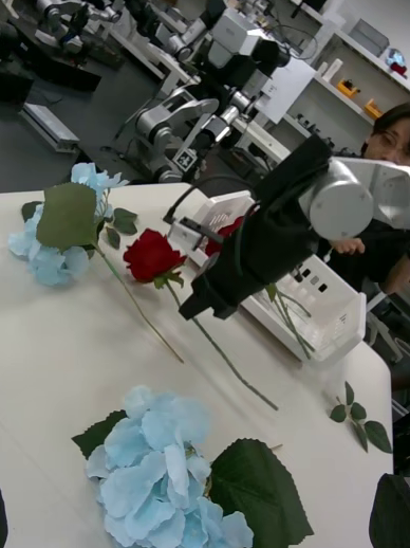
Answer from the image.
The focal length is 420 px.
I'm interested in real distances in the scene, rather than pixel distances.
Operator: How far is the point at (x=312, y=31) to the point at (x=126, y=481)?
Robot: 240.3 inches
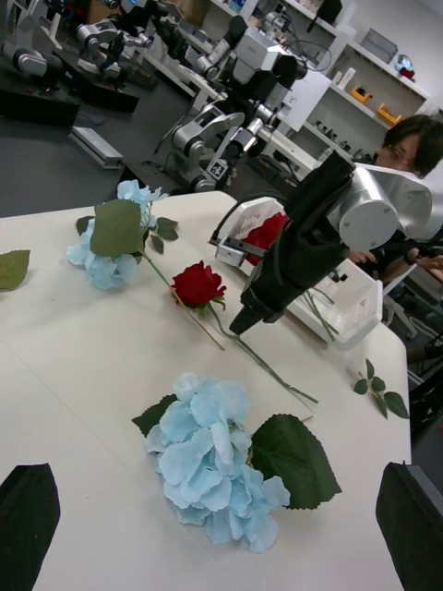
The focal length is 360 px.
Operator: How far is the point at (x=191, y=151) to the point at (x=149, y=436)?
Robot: 81.4 inches
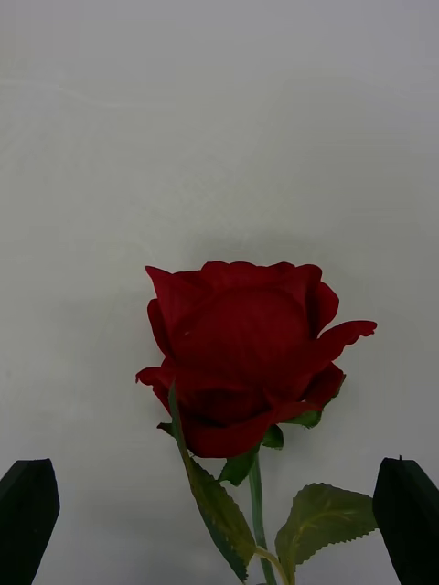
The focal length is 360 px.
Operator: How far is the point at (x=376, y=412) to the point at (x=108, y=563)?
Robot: 5.9 inches
